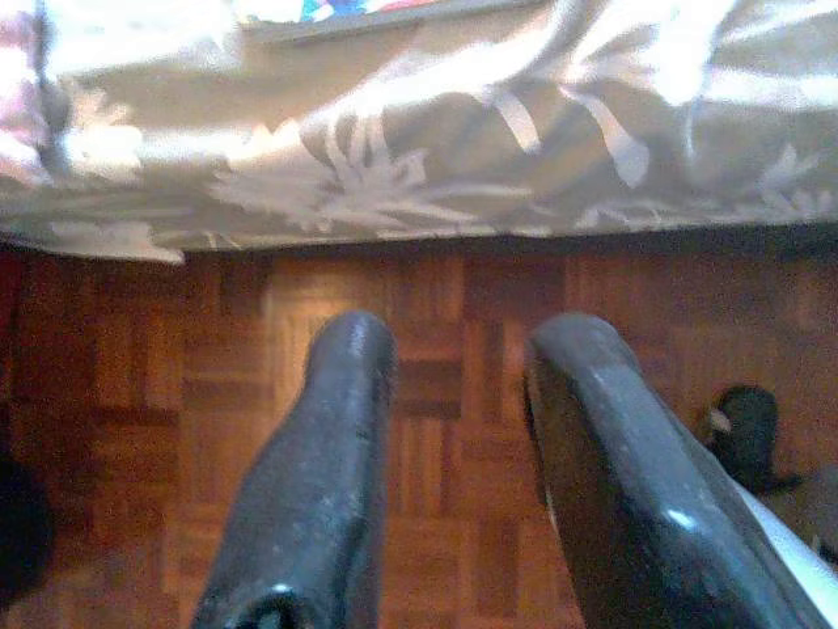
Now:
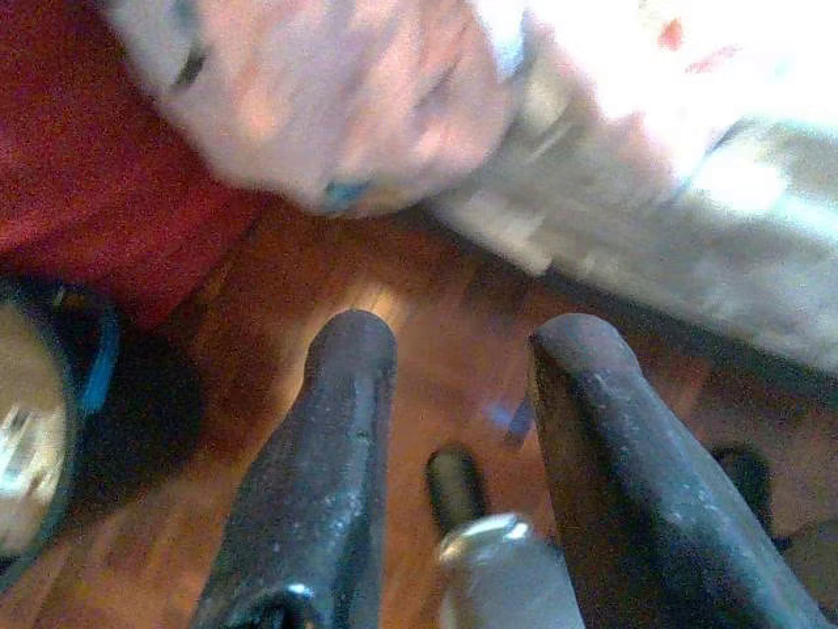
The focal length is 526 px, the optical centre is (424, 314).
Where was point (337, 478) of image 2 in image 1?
on the gripper
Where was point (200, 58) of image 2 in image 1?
out of view
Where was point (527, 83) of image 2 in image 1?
out of view
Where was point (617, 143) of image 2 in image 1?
out of view
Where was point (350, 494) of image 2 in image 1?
on the gripper
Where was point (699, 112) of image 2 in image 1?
out of view
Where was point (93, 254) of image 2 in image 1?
out of view
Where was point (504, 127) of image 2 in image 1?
out of view
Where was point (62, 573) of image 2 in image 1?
out of view
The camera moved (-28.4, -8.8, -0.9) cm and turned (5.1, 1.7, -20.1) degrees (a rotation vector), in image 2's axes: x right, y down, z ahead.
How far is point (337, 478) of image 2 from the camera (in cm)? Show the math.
In image 1: it moves with the camera, so can't triangulate
Estimated depth ≈ 5.9 cm
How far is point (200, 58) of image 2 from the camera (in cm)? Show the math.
In image 1: out of view, so can't triangulate
Estimated depth ≈ 23.7 cm
